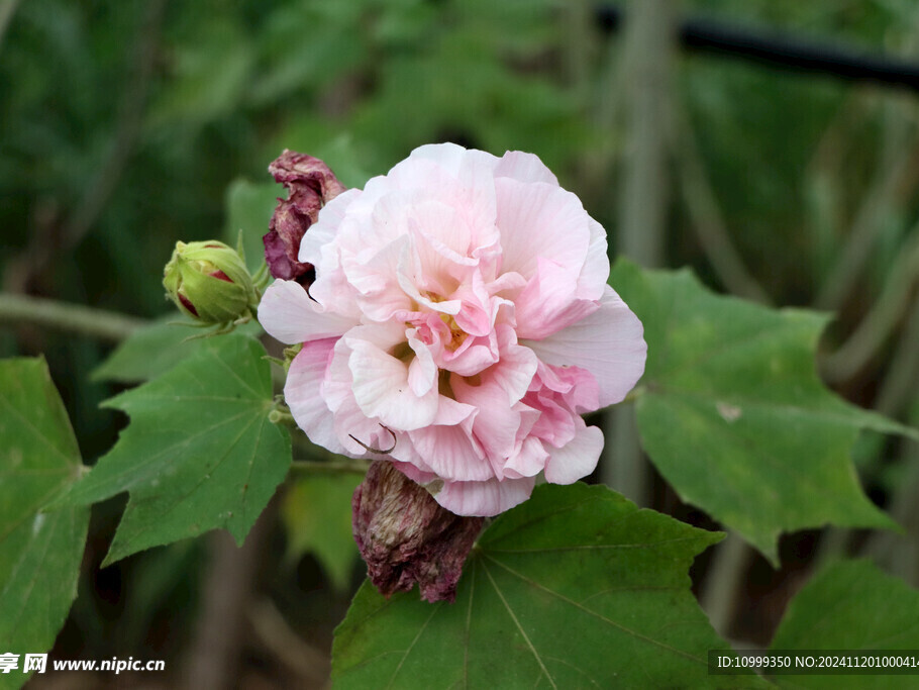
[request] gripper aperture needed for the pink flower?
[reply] 8.5 centimeters.
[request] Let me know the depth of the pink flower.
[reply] 27.7 centimeters.
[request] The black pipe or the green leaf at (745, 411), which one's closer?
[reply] The green leaf.
